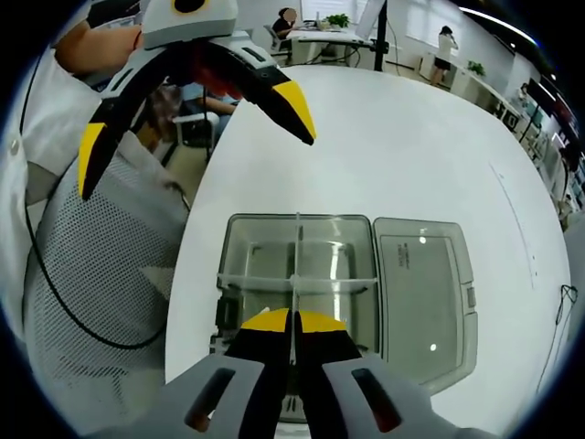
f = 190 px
I need to know if the tray at (236, 240) is closer than 8 centimetres to the camera. -> nope
I need to know if the point at (286, 217) is closer than 37 centimetres to the camera. -> yep
I need to know if the point at (414, 342) is closer than 8.5 centimetres to the camera. -> nope
I need to know if the point at (229, 328) is closer than 5 centimetres to the camera. -> nope
